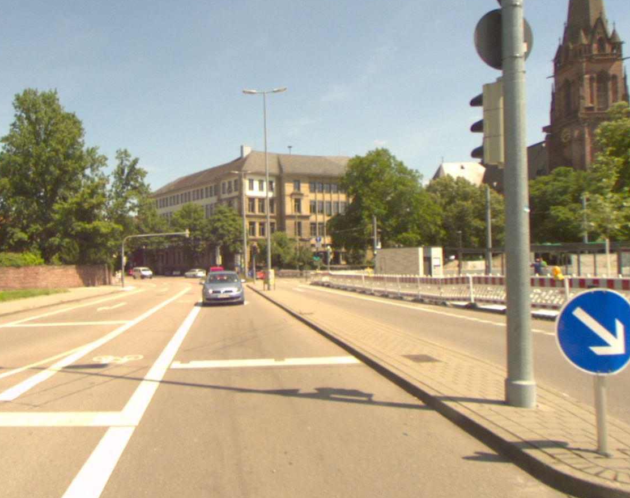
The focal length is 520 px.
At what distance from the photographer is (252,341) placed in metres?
11.1

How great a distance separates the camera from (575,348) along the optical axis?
4100mm

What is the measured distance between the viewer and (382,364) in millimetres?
8035

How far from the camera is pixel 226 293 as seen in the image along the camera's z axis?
21.6m

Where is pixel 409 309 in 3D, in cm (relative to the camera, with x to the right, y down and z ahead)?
(301, 212, 1950)

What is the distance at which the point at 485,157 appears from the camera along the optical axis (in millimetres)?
5753

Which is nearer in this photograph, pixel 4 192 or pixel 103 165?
pixel 103 165

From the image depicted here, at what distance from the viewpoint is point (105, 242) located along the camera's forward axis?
5099cm

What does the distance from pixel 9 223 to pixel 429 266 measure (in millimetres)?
60718

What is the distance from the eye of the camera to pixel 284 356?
930 centimetres

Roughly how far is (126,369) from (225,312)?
991cm

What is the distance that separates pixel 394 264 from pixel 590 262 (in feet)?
37.6

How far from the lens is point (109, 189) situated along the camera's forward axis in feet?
177

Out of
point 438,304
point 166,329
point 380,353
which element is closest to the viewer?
point 380,353

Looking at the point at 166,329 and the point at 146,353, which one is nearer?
the point at 146,353

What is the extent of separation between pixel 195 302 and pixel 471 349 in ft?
53.9

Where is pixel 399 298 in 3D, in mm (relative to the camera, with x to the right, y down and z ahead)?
(3521, 2294, 25697)

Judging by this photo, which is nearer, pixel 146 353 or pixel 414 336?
pixel 146 353

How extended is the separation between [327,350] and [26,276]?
40.5m

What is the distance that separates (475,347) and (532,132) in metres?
6.66

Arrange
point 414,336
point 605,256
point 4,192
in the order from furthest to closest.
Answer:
point 4,192 → point 605,256 → point 414,336

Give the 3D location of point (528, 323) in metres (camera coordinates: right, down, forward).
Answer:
(1.80, 0.67, 5.29)

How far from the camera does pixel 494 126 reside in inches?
224
